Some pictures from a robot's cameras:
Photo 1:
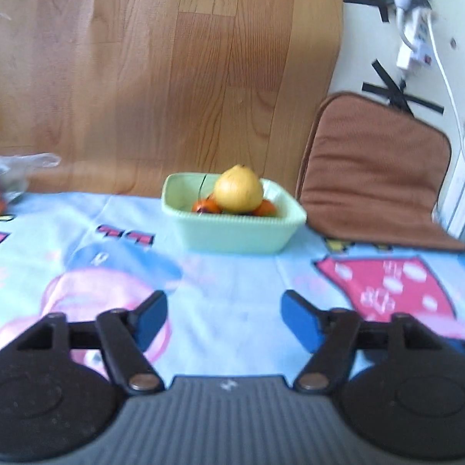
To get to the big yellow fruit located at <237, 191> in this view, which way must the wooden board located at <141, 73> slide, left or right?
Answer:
Right.
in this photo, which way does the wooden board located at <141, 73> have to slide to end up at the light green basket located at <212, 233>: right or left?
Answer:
Right.
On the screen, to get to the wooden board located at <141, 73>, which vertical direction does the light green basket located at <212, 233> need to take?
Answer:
Up.
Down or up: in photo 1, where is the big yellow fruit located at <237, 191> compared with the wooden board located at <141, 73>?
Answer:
Down.
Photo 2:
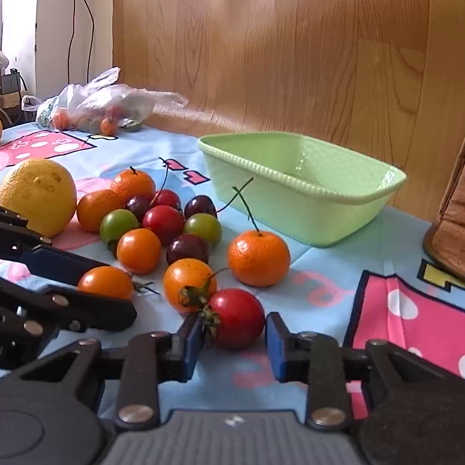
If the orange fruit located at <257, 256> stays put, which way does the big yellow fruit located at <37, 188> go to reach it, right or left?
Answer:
Right.
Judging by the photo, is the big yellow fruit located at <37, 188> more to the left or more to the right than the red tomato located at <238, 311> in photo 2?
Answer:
Left.
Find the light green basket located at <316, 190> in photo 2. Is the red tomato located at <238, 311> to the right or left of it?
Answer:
Left.
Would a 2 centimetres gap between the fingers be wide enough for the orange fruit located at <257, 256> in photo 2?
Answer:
No.
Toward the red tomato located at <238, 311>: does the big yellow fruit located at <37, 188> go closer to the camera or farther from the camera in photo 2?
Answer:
Closer.
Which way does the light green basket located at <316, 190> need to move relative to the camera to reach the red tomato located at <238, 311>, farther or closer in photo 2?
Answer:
Closer.
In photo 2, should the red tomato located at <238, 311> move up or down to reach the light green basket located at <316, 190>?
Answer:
Up.
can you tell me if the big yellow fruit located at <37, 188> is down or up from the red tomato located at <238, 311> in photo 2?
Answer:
Up.
